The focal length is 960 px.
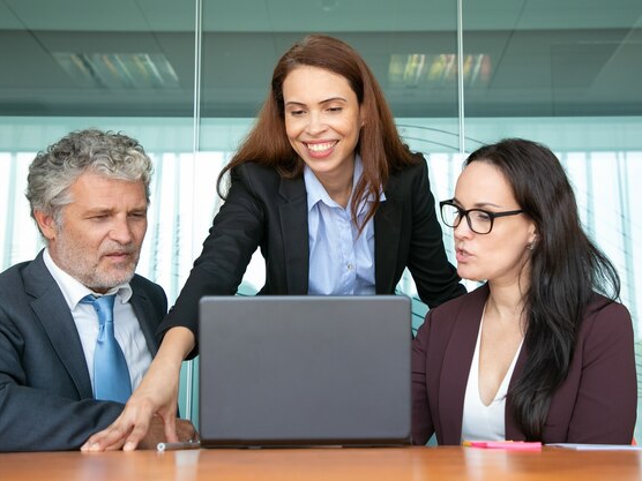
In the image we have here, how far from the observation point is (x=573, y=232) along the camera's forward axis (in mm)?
2252

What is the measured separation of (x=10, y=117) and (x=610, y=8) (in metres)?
3.11

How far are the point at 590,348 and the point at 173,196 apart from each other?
299 cm

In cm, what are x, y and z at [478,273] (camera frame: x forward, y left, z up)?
(226, -37, -8)

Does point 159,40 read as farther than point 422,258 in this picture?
Yes

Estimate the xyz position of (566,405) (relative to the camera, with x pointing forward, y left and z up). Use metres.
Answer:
(2.06, -0.53, -0.36)

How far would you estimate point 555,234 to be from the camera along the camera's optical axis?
87.8 inches

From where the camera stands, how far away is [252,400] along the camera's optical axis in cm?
149

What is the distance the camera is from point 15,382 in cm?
205

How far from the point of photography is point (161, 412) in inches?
69.7

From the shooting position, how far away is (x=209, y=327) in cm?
149

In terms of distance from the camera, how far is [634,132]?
479cm

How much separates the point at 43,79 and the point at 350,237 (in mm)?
2861

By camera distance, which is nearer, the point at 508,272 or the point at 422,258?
the point at 508,272

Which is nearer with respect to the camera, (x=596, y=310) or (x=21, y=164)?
(x=596, y=310)

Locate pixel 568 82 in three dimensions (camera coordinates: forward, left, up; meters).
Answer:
(4.84, -1.25, 0.80)

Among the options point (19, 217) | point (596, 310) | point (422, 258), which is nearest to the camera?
point (596, 310)

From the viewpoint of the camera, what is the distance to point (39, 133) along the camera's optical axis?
480cm

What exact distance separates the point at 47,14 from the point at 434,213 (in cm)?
304

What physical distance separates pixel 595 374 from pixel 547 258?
30 cm

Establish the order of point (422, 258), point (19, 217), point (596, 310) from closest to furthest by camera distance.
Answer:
point (596, 310), point (422, 258), point (19, 217)

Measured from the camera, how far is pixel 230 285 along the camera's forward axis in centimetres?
217

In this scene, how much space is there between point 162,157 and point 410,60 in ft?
4.47
